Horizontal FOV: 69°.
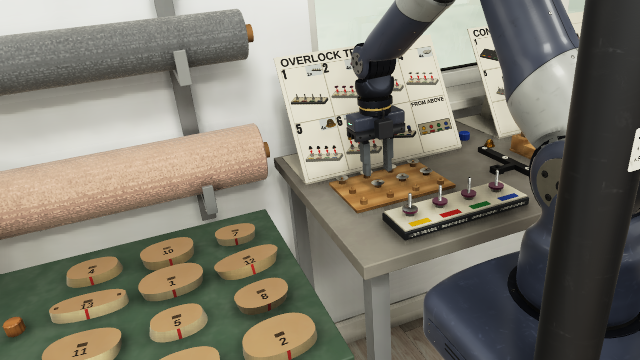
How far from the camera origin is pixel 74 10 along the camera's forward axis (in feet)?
3.30

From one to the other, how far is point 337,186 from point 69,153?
2.131ft

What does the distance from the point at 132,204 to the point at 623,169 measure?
953 mm

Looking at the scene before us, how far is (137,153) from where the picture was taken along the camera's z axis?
1027 mm

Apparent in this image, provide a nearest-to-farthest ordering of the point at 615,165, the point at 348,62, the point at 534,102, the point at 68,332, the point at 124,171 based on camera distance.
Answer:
the point at 615,165 → the point at 534,102 → the point at 68,332 → the point at 124,171 → the point at 348,62

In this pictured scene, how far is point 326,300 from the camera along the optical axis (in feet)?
5.13

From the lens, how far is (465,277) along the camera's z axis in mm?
651

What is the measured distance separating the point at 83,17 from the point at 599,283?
1.08 metres

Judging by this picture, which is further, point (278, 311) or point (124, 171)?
point (124, 171)

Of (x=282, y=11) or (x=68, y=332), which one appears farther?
(x=282, y=11)

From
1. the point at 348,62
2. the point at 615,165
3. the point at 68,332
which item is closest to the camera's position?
the point at 615,165

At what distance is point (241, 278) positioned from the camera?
851 mm

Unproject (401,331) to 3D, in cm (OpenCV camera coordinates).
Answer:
(29.7, 55.2, 168.5)

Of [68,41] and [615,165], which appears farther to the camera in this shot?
[68,41]

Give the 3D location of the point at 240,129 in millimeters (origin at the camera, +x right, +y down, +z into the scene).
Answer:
(-190, -121, 1106)

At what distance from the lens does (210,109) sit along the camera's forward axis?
3.899 feet

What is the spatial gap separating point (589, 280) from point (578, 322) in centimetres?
4.3

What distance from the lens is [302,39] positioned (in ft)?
3.96

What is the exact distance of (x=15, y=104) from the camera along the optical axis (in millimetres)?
1030

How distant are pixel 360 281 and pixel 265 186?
0.51 m

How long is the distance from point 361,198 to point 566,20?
0.50m

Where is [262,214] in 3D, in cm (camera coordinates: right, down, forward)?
(-13.3, 8.0, 106.9)

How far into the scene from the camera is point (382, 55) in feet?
2.65
